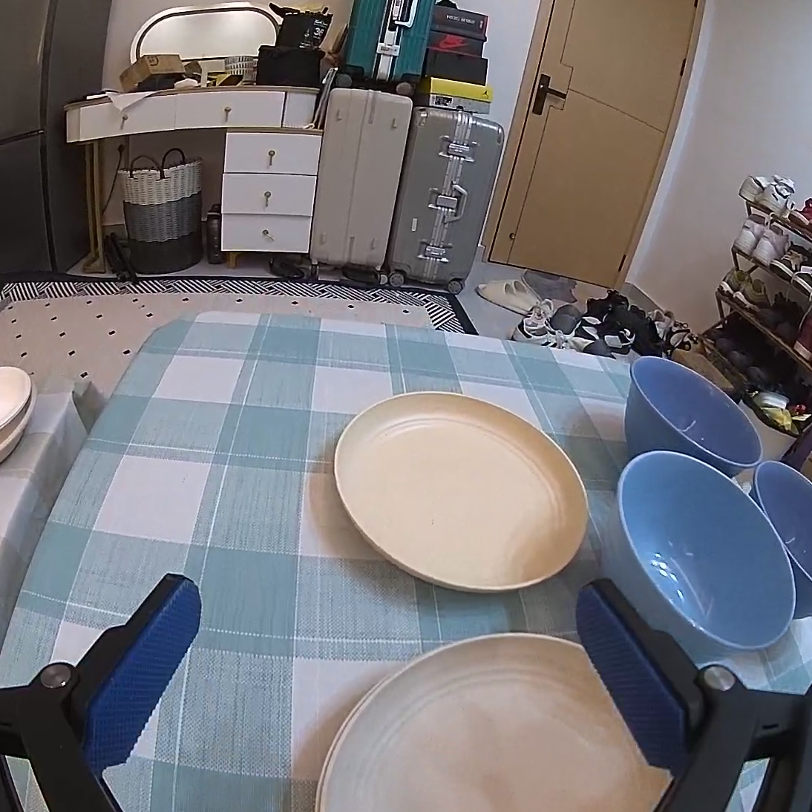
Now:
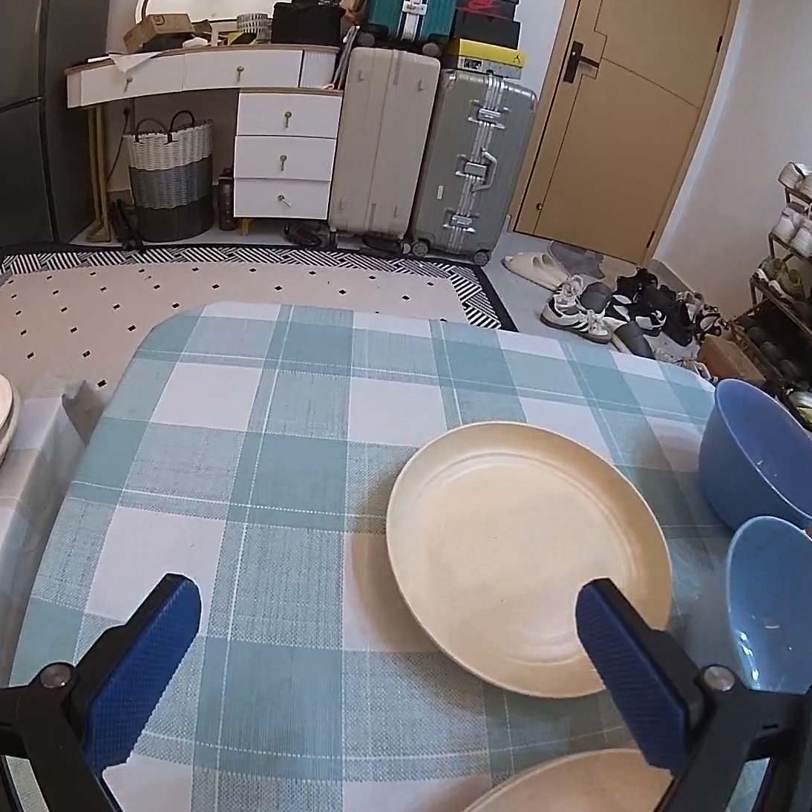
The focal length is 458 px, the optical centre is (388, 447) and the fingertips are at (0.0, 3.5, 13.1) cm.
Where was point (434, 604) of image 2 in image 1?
[376, 523]
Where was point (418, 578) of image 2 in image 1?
[365, 505]
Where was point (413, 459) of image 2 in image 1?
[358, 417]
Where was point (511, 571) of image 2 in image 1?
[444, 503]
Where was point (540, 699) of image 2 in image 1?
[470, 599]
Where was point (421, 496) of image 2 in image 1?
[366, 446]
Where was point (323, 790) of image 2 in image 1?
[277, 664]
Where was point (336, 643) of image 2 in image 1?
[294, 550]
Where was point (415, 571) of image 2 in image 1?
[362, 500]
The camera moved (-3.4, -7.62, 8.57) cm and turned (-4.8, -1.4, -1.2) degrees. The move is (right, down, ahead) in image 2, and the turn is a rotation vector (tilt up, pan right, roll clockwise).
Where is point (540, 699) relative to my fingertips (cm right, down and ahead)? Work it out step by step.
In image 1: (470, 599)
Lens distortion: too large to triangulate
Depth by eye ≈ 26.6 cm
Right of the camera ≈ 10.5 cm
Down from the camera ≈ 17.3 cm
Offset = (right, down, depth) − fingertips = (10.5, 17.3, 26.6) − (0.0, 3.5, 13.1) = (10.5, 13.8, 13.5) cm
Between the fingers? no
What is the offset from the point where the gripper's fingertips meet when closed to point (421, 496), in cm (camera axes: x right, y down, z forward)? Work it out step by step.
In image 1: (366, 446)
Lens distortion: small
With the camera's turn undone = (366, 446) rotated by (4.8, 1.4, 1.2) degrees = (378, 407)
Shift in y = 407 − 496 = -89 px
Pixels from centre = 407 − 447 = -40 px
Depth = (focal length × move down − pixels from centre × move ahead) / shift = (458 × (-7.62) − (-40) × 8.57) / (-89) = (-3489.96 − (-342.8)) / (-89) = -3147.16 / (-89) = 35.4 cm
Right of the camera = (x − centre x) × depth / focal length = (421 − 388) × 35.4 / 458 = 2.6 cm
Down from the camera = (y − centre y) × depth / focal length = (496 − 447) × 35.4 / 458 = 3.8 cm
Offset = (right, down, depth) − fingertips = (2.6, 3.8, 35.4) − (0.0, 3.5, 13.1) = (2.6, 0.3, 22.3) cm
Between the fingers? no
